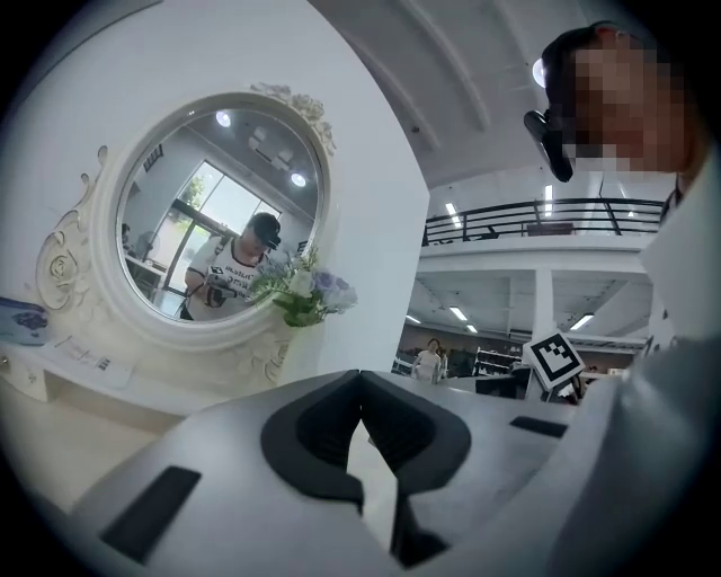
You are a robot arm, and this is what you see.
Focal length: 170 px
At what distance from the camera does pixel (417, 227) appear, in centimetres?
89
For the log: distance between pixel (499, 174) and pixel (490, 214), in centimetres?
154
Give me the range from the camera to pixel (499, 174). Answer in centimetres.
280
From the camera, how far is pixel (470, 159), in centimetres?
292
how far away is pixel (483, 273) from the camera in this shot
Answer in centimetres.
226
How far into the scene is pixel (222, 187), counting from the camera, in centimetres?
29
